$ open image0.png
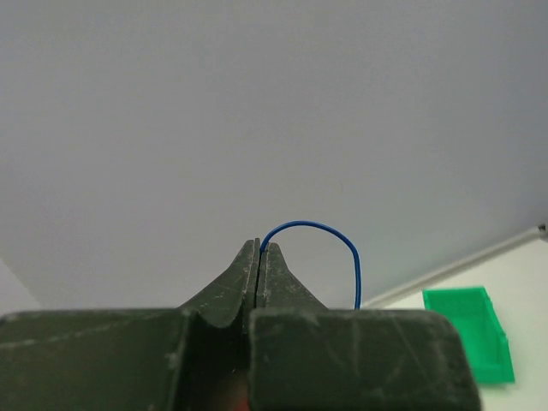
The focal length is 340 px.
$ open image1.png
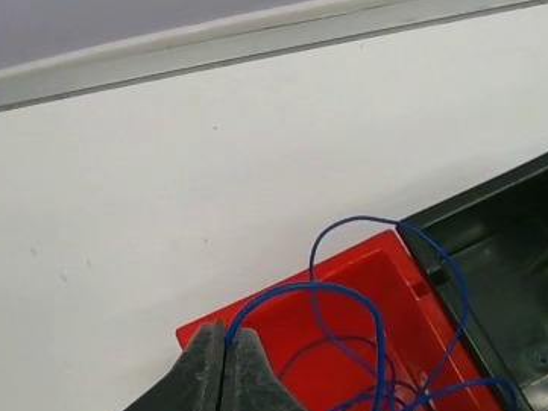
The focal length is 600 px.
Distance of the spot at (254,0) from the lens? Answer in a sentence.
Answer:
The spot at (254,0) appears at a camera distance of 0.457 metres.
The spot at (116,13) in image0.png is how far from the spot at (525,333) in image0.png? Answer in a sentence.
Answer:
The direct distance between the spot at (525,333) in image0.png and the spot at (116,13) in image0.png works out to 0.921 metres.
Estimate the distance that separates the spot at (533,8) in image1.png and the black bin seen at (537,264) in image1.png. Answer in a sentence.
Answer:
Taking depth into account, the spot at (533,8) in image1.png and the black bin seen at (537,264) in image1.png are 0.198 metres apart.
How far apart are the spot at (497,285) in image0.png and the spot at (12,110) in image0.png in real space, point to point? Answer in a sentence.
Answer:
A straight line from the spot at (497,285) in image0.png to the spot at (12,110) in image0.png would be 1.015 metres long.
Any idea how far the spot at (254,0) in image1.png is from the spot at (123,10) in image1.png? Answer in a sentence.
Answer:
The actual distance between the spot at (254,0) in image1.png and the spot at (123,10) in image1.png is close to 0.095 metres.
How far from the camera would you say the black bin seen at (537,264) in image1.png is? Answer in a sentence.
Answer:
The camera sees the black bin seen at (537,264) in image1.png at a depth of 0.363 metres.
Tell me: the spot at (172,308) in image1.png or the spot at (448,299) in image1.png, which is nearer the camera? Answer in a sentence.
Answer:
Between the spot at (172,308) in image1.png and the spot at (448,299) in image1.png, the lens is nearest to the spot at (448,299) in image1.png.
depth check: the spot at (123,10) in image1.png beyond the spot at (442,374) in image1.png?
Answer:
yes
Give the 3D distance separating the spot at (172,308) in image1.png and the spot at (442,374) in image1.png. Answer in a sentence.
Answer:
Measured point to point, the spot at (172,308) in image1.png and the spot at (442,374) in image1.png are 0.169 metres apart.
